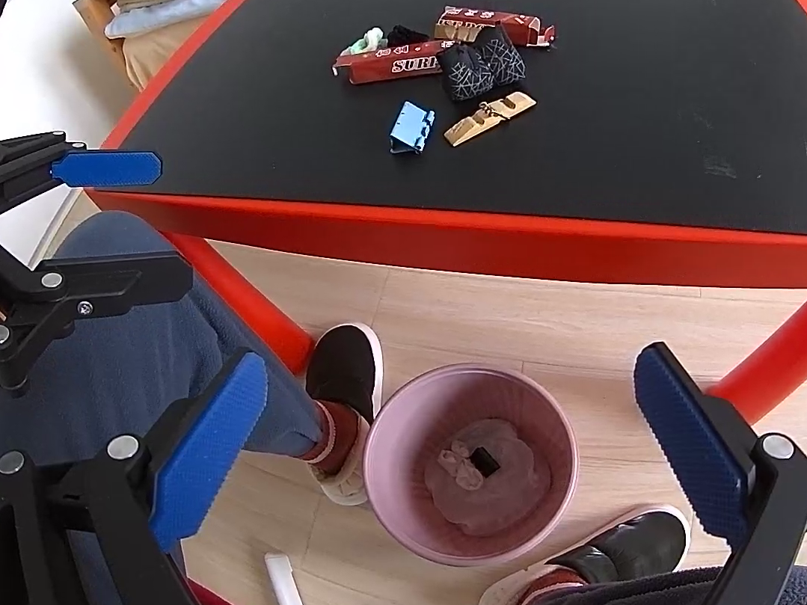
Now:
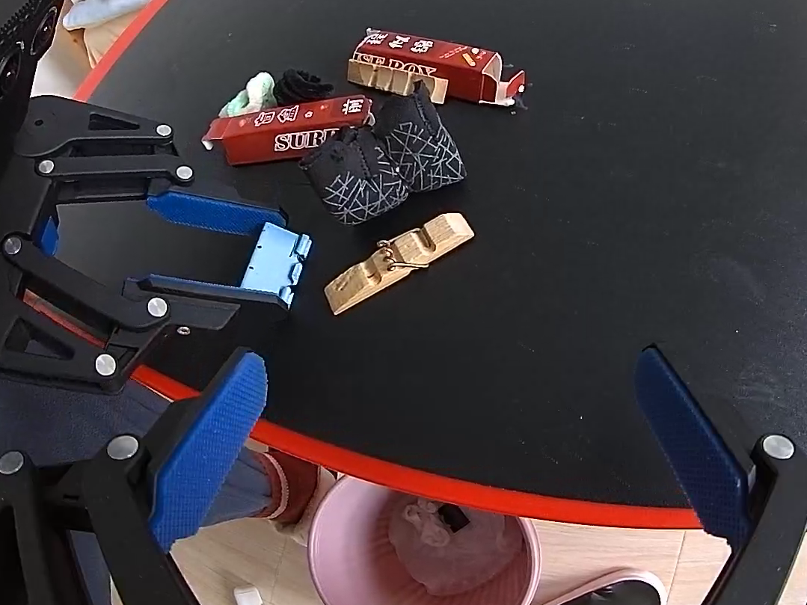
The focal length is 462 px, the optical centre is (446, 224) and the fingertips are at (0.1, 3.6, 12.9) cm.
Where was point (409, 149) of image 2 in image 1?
[496, 54]
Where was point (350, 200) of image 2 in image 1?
[463, 79]
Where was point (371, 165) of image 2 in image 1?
[474, 62]
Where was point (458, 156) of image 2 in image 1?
[523, 63]
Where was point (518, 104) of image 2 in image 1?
[552, 46]
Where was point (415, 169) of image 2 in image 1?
[499, 66]
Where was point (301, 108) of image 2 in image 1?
[411, 46]
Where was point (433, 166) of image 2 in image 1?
[509, 66]
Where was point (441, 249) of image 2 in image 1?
[518, 108]
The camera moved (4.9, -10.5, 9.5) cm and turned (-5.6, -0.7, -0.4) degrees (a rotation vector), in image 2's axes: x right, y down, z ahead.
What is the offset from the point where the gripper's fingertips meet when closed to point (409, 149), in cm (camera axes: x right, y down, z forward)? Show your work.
In image 1: (496, 54)
Lens distortion: too large to triangulate
Depth by eye ≈ 16.7 cm
Right of the camera = (x - centre x) × depth / focal length = (409 - 446) × 16.7 / 462 = -1.3 cm
Down from the camera = (y - centre y) × depth / focal length = (149 - 224) × 16.7 / 462 = -2.7 cm
Offset = (right, down, depth) - fingertips = (-1.3, -2.7, 16.7) - (0.1, 3.6, 12.9) = (-1.4, -6.3, 3.8) cm
Would the fingertips close on that exact spot? no
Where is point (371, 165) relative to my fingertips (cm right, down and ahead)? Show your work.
In image 1: (474, 62)
Lens distortion: too large to triangulate
Depth by eye ≈ 16.6 cm
Right of the camera = (x - centre x) × depth / focal length = (371 - 446) × 16.6 / 462 = -2.7 cm
Down from the camera = (y - centre y) × depth / focal length = (165 - 224) × 16.6 / 462 = -2.1 cm
Offset = (right, down, depth) - fingertips = (-2.7, -2.1, 16.6) - (0.1, 3.6, 12.9) = (-2.8, -5.7, 3.7) cm
Would the fingertips close on that exact spot? no
